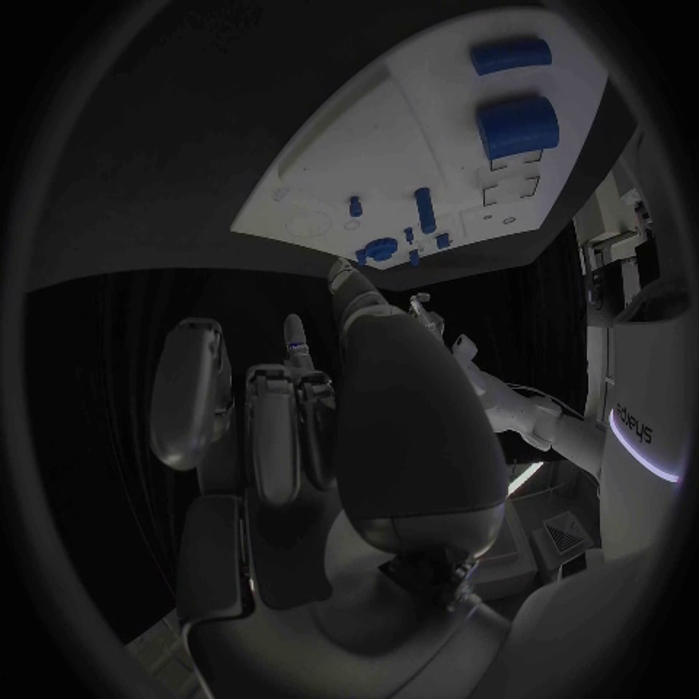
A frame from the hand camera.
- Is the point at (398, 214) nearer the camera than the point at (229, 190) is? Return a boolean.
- false
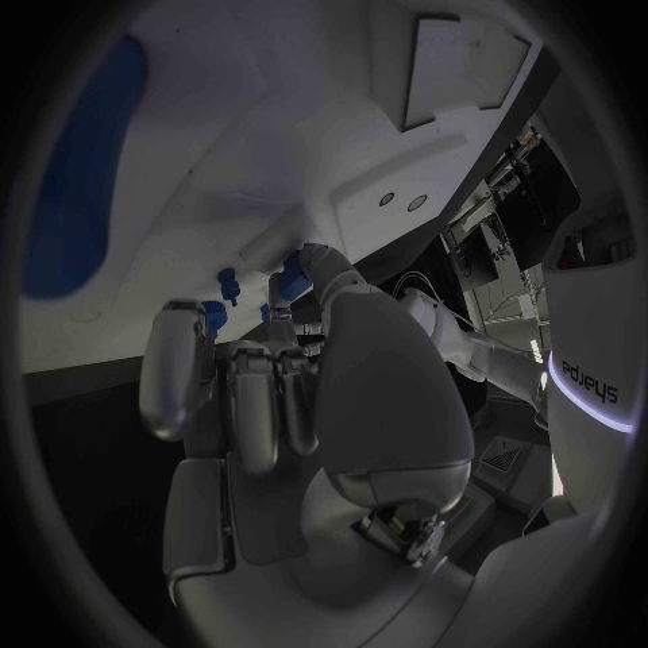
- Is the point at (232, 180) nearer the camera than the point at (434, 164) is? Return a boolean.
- true
